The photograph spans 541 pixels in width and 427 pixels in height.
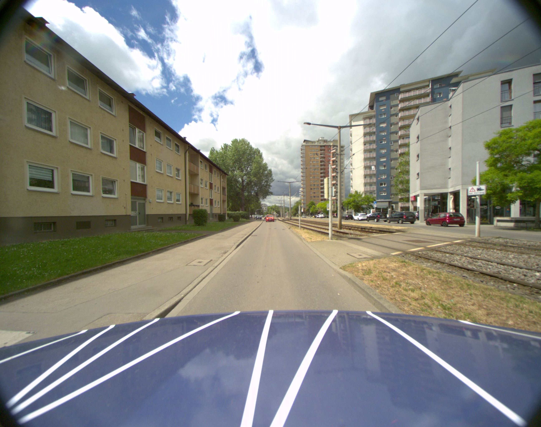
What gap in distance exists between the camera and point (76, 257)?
247 inches

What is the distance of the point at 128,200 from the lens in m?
13.9

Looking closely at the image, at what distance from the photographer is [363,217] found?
36617mm

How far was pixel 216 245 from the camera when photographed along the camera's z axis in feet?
31.5

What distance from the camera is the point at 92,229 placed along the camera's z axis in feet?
36.6

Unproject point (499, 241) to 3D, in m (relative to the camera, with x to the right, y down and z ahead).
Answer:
(10.66, 1.23, 8.88)

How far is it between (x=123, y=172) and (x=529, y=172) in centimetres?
2848

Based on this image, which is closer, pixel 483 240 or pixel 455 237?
pixel 483 240

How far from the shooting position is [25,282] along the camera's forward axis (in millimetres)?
4153

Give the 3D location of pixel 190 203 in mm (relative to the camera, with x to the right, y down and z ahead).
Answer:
(-11166, -1643, 26306)

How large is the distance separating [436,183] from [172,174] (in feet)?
111

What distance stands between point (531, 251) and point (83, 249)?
16847 mm

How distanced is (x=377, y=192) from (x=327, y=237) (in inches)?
2382

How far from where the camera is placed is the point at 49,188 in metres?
9.22

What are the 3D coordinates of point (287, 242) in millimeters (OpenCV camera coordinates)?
(829, 1448, 10095)

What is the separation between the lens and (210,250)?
27.9 ft

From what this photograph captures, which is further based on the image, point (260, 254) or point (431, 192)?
point (431, 192)

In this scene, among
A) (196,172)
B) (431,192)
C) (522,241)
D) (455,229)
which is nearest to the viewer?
(522,241)

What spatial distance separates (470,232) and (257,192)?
1669 inches

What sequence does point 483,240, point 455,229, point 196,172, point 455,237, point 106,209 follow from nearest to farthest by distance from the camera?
1. point 483,240
2. point 455,237
3. point 106,209
4. point 455,229
5. point 196,172

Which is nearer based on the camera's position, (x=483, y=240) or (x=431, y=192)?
(x=483, y=240)

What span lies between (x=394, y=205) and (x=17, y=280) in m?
71.6

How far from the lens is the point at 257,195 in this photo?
2065 inches
